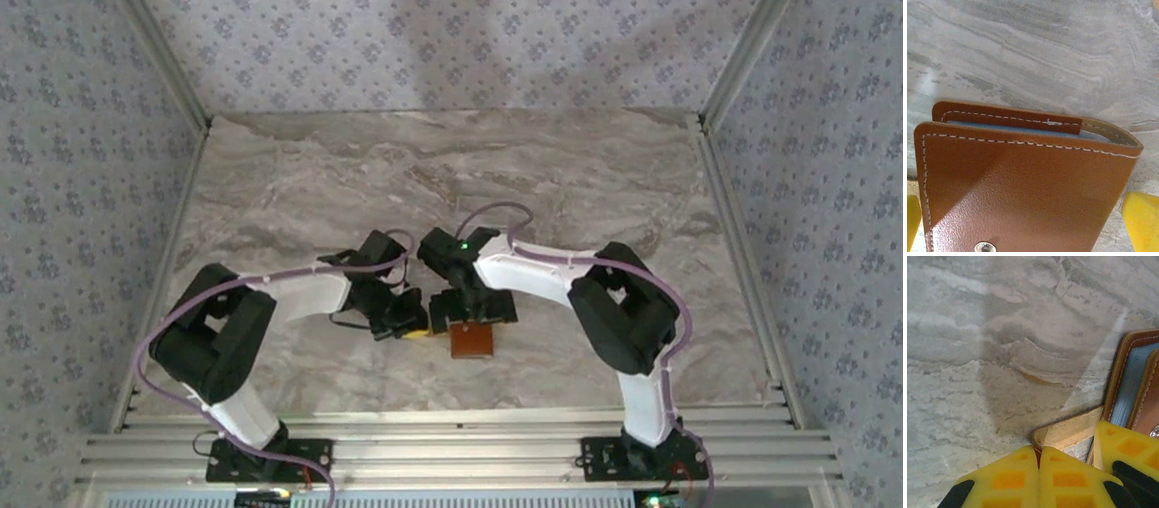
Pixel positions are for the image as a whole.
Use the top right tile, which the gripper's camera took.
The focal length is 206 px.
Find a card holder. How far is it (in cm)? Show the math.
Location: (1024, 183)
Edge pixels: (917, 176), (1129, 176)
Size in the image = 1129 - 917 = 212 px
Actual size ≈ 7.4 cm
Distance = focal length * actual size / size in the image = 206 * 7.4 / 212 = 7.2 cm
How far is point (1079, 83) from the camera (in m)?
0.076
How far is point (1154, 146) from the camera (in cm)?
8.7
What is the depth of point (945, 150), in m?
0.067
